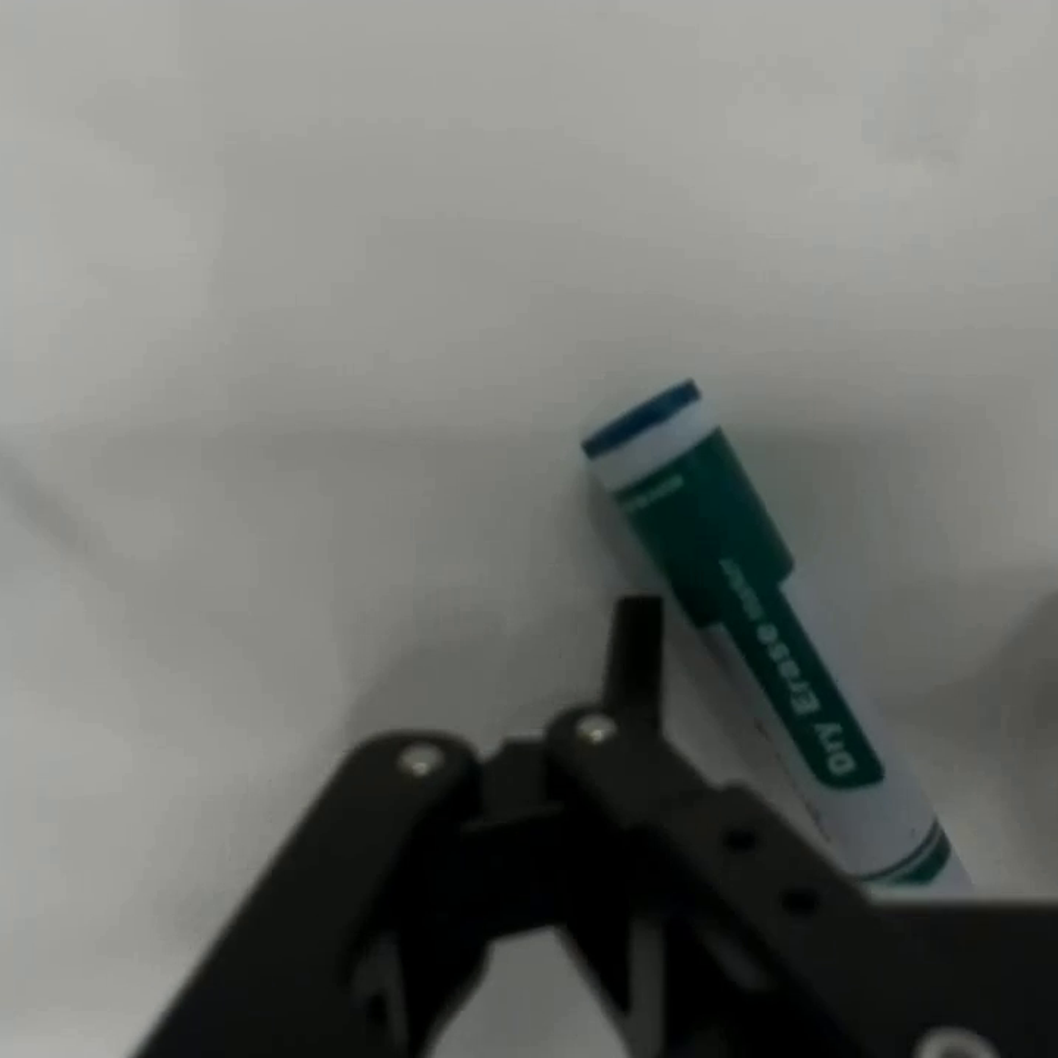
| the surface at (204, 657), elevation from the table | 0.0 centimetres |
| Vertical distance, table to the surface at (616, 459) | 2.0 centimetres |
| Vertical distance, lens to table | 17.2 centimetres |
